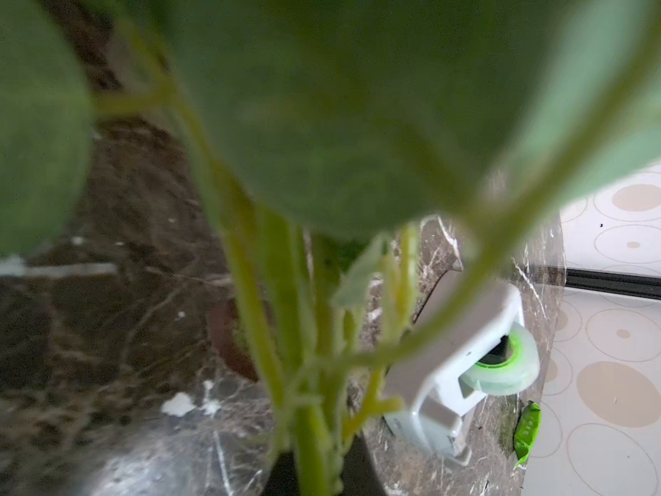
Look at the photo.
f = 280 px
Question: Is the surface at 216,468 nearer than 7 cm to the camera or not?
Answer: No.

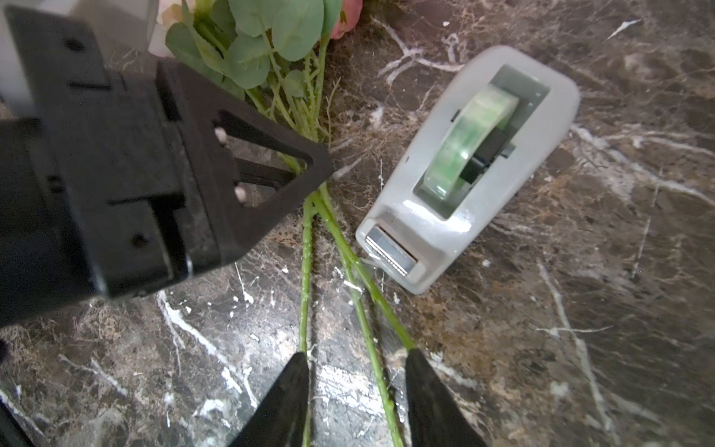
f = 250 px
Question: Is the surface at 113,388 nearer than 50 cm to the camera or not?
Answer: Yes.

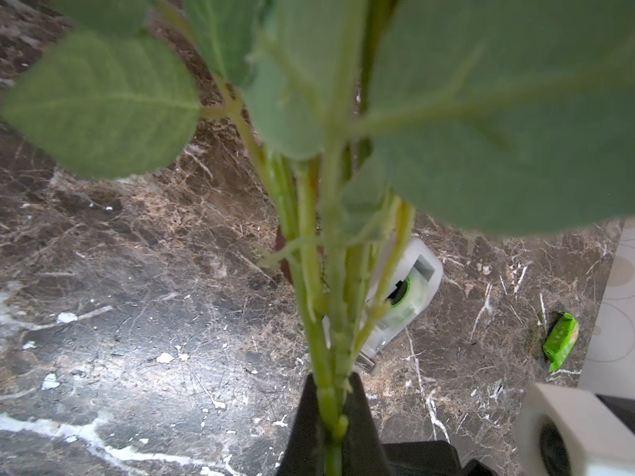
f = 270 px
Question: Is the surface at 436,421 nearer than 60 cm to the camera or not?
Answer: Yes.

